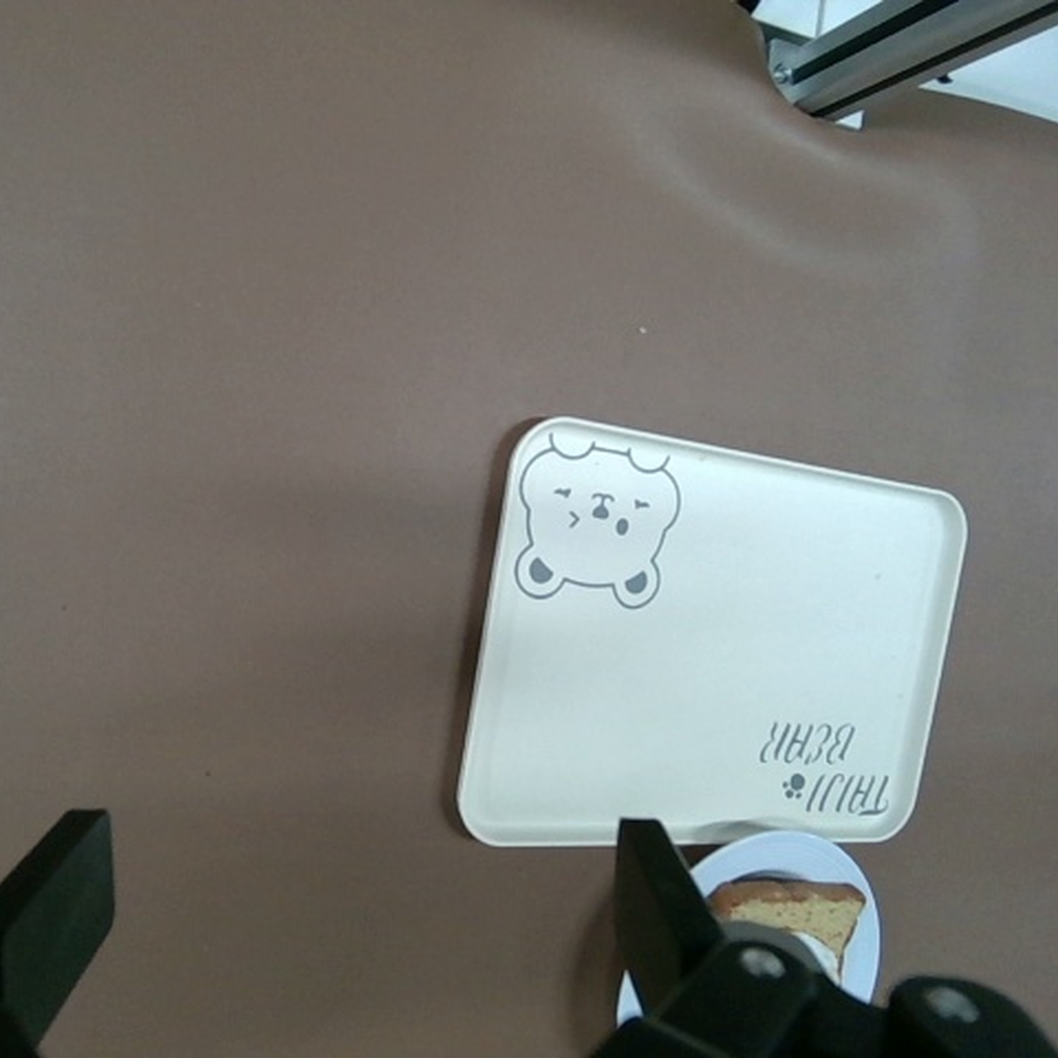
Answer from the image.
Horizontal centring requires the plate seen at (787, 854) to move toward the left.
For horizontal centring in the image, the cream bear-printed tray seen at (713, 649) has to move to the left.
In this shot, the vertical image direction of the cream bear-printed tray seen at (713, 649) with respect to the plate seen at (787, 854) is up.
